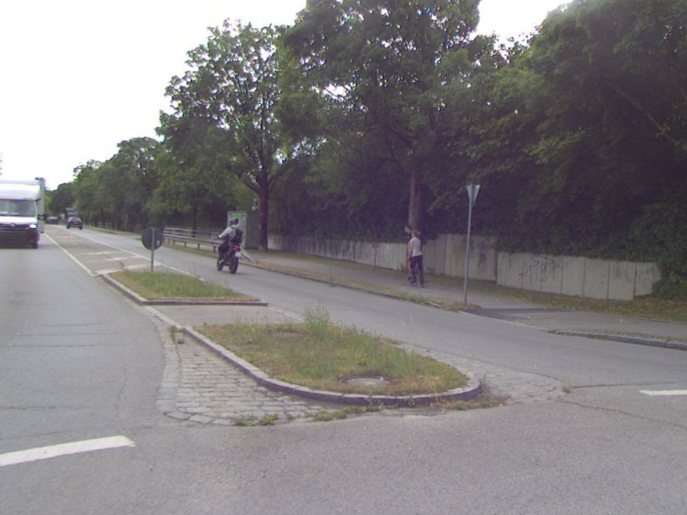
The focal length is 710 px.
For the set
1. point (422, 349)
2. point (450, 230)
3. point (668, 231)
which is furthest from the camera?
point (450, 230)

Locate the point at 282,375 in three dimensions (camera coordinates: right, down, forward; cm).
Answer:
(-61, 115, 721)

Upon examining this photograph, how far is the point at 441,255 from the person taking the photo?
30272 millimetres

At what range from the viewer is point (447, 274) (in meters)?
27.4

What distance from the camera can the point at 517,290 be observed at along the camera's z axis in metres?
20.9

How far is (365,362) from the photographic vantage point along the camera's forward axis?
7733 mm

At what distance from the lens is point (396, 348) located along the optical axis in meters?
8.79

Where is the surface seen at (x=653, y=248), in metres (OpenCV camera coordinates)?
(8.18, -0.22, 18.50)

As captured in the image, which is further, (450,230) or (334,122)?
(450,230)

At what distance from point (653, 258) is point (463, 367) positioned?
496 inches

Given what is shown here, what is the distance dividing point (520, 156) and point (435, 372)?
1327 centimetres

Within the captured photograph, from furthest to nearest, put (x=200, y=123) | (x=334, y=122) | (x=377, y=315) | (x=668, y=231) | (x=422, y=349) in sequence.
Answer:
(x=200, y=123) → (x=334, y=122) → (x=668, y=231) → (x=377, y=315) → (x=422, y=349)

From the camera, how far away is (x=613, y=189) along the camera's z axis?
798 inches

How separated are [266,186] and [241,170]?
3702mm

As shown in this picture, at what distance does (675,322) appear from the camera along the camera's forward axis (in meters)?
13.9

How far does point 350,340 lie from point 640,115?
43.4ft

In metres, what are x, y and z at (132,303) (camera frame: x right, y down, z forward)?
(-3.80, 0.81, 12.89)

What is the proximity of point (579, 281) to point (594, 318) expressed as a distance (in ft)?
22.4

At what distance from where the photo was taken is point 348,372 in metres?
7.48

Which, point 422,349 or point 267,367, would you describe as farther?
point 422,349

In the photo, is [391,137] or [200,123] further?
[200,123]

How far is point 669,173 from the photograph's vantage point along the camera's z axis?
1810 centimetres

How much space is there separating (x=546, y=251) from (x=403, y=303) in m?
8.40
